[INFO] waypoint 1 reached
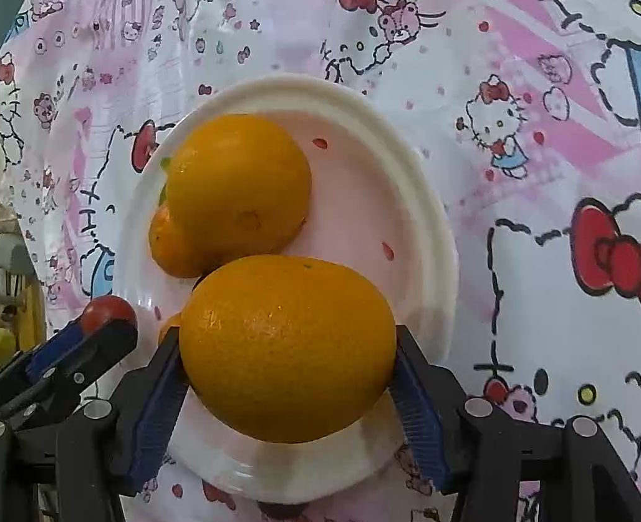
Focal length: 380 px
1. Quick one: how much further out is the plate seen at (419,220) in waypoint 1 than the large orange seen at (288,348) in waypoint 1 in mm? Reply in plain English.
The gap is 39mm.
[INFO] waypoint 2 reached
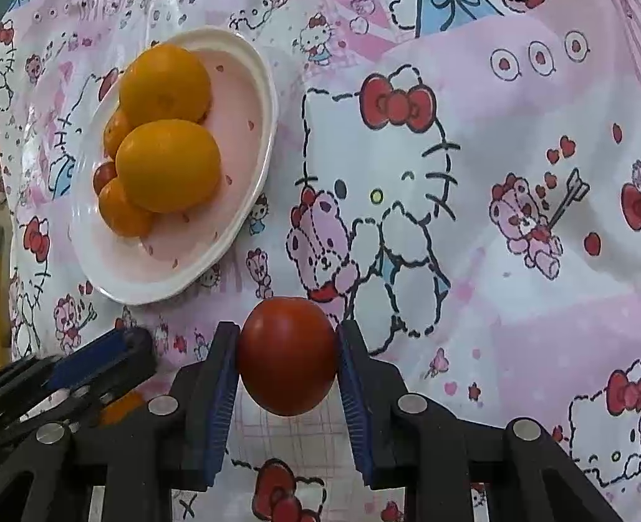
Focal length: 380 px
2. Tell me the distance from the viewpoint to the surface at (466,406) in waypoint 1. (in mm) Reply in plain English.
About 81mm from the camera.
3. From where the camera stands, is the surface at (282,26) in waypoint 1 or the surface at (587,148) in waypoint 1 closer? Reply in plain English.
The closer one is the surface at (587,148) in waypoint 1.
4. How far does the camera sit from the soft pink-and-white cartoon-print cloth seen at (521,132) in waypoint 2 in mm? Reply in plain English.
The camera is 155mm from the soft pink-and-white cartoon-print cloth seen at (521,132) in waypoint 2.
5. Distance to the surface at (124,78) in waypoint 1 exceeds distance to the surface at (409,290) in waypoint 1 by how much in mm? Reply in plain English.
The gap is 113mm.
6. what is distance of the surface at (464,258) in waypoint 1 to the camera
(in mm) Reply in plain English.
Around 134mm.
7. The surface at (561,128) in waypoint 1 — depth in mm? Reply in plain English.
The camera is 114mm from the surface at (561,128) in waypoint 1.
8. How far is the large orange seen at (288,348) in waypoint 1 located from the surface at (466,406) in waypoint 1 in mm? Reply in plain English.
My estimate is 45mm.
